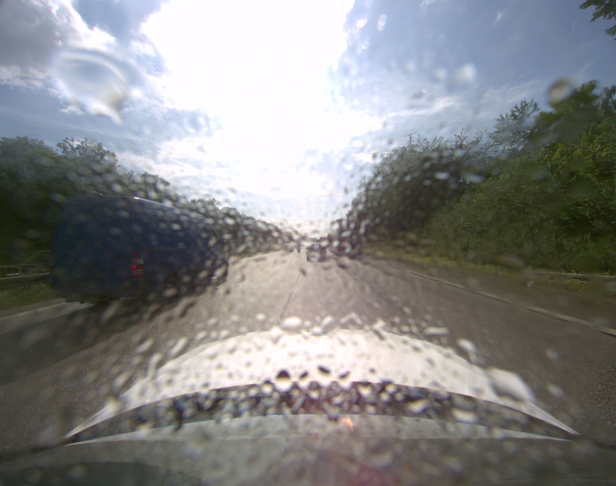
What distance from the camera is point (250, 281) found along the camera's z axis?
9.69 metres

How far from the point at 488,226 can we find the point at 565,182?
4066 millimetres

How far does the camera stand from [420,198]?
105ft

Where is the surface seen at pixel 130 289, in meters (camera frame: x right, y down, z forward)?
(-3.63, 0.95, 4.60)

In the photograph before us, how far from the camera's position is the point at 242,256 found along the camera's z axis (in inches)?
1009

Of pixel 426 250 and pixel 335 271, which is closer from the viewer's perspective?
pixel 335 271

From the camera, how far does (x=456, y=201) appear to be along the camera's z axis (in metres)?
23.9

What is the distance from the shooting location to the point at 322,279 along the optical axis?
9.66m

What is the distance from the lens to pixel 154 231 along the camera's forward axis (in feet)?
18.1

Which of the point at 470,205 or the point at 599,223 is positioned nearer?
the point at 599,223

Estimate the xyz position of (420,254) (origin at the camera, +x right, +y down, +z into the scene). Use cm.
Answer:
(1126, 130, 2393)

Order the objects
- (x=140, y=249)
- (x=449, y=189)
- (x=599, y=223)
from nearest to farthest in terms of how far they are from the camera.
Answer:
(x=140, y=249)
(x=599, y=223)
(x=449, y=189)

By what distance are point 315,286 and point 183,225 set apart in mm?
4614

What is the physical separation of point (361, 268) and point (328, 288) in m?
6.37

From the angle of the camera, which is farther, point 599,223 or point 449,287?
point 599,223

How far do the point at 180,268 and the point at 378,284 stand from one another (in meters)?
6.46

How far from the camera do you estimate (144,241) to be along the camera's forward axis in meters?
5.21

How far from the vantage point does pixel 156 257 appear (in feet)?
18.1

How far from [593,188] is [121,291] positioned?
56.1 ft

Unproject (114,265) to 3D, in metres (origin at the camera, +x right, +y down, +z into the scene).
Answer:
(-3.74, 0.45, 4.37)

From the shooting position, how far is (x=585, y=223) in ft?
32.2

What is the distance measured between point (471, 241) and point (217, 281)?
16500 mm

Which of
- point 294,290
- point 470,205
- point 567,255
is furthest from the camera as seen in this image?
point 470,205
